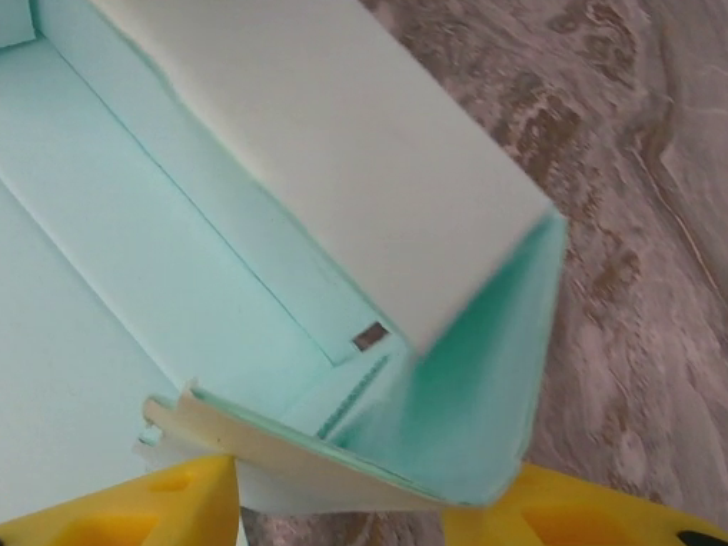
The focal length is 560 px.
The real-world distance between the surface at (711, 320) and the surface at (638, 55) is approximately 0.135 m.
For the surface at (481, 275) versus the surface at (208, 295), closer to the camera is the surface at (481, 275).
Weighing the surface at (323, 210) against the surface at (568, 358) for camera distance, the nearer is the surface at (323, 210).
The z-distance from the camera to the surface at (638, 55) is 0.280 m.
The surface at (481, 275) and the surface at (323, 210) are 0.023 m apart.
The surface at (569, 255) is at a depth of 0.221 m.
